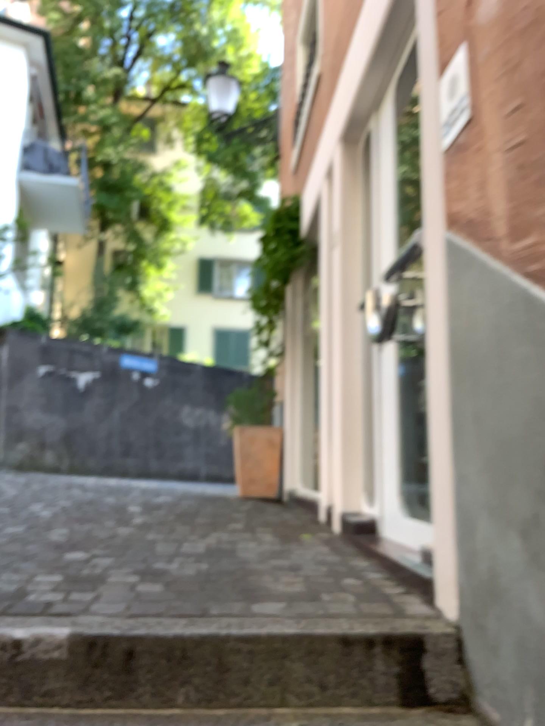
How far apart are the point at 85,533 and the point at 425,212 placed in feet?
6.27

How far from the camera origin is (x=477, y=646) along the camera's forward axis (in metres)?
1.37

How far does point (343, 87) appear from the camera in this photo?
10.1 feet

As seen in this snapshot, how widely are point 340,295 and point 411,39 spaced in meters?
1.26

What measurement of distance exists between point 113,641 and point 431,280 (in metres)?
1.22

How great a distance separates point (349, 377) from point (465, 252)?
1.62m

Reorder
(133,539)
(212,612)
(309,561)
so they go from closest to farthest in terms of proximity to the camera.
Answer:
(212,612) < (309,561) < (133,539)

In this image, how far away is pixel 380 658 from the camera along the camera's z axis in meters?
1.44

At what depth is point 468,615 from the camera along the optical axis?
1.43 meters

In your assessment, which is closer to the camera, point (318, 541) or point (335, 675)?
point (335, 675)

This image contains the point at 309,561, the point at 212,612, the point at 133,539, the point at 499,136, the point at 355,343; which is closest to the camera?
the point at 499,136

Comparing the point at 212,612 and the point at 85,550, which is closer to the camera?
the point at 212,612

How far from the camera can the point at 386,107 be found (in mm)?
2695

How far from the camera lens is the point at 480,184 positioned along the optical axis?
1.46m

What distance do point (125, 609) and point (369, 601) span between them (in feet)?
2.10

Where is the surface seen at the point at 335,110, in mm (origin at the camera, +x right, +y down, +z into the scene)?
(330, -1348, 3338)

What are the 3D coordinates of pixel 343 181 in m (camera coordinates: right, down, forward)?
(0.37, -0.95, 3.30)

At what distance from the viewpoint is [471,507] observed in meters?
1.43

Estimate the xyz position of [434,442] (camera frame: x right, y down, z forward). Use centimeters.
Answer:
(43, 22, 167)

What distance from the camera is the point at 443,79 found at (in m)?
1.72

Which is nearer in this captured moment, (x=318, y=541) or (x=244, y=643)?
(x=244, y=643)

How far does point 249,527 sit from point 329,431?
634 mm

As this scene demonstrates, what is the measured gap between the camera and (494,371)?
4.34 ft
